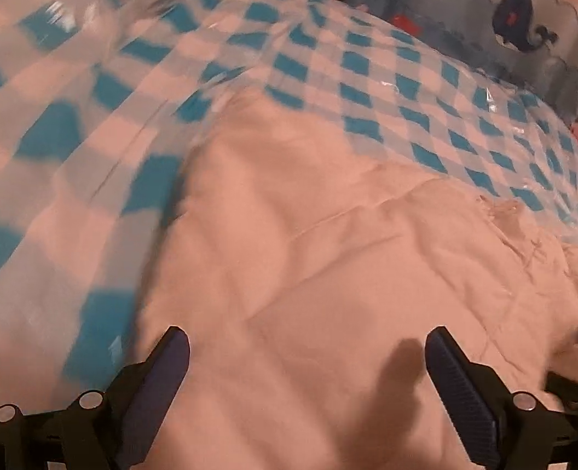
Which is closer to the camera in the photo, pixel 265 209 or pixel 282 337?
pixel 282 337

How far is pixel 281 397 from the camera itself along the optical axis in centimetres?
11.4

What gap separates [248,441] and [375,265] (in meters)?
0.095

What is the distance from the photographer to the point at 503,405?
0.208 feet

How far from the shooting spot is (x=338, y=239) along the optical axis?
161 mm

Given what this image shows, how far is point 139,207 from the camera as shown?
0.653ft

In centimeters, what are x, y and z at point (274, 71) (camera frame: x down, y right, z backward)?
(-23.1, -2.2, -43.7)

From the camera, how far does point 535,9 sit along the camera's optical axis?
0.678 meters

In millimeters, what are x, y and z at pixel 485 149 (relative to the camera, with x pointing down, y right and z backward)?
(-169, 381, -560)

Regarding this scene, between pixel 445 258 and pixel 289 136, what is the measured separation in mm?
112

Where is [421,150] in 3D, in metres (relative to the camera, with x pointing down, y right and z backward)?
(-0.124, 0.192, -0.455)

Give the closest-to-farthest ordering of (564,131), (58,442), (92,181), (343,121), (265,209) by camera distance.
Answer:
1. (58,442)
2. (265,209)
3. (92,181)
4. (343,121)
5. (564,131)

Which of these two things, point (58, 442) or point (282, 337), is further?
point (282, 337)

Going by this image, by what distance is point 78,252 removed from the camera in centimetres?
16.0

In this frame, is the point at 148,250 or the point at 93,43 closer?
the point at 148,250

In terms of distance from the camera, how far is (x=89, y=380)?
0.408 ft

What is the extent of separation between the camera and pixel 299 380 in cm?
11.9

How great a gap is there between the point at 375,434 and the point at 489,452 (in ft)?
0.190

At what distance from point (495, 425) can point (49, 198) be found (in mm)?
230

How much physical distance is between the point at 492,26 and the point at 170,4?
94.0 centimetres

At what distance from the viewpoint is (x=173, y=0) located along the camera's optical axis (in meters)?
0.384

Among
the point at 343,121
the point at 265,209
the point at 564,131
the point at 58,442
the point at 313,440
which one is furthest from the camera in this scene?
the point at 564,131

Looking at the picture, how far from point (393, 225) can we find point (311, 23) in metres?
0.547
